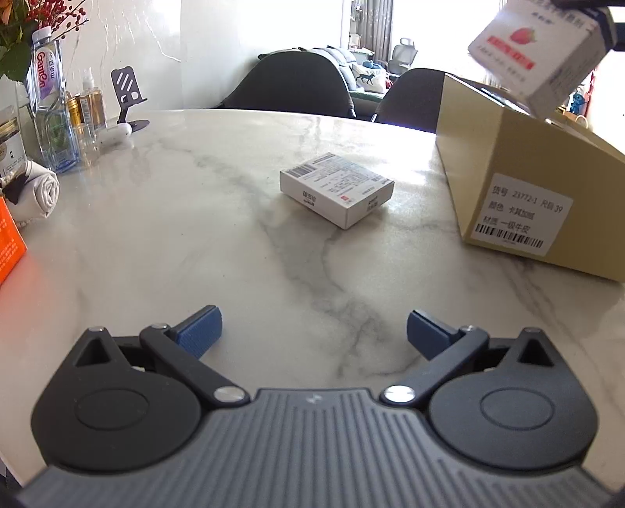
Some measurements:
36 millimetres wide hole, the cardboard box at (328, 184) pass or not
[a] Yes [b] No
b
